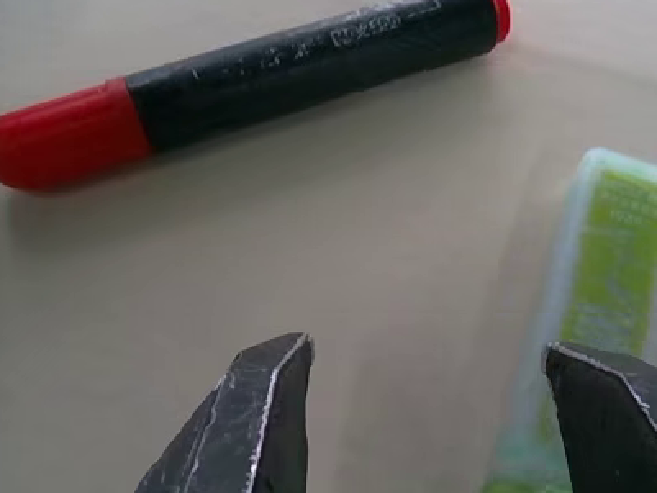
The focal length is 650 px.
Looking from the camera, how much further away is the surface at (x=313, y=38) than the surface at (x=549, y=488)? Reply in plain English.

By about 1.8 inches.

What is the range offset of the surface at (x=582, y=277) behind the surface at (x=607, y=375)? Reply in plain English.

By about 1.7 inches.

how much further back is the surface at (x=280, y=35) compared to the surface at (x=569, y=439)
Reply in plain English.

Estimated 2.4 inches.

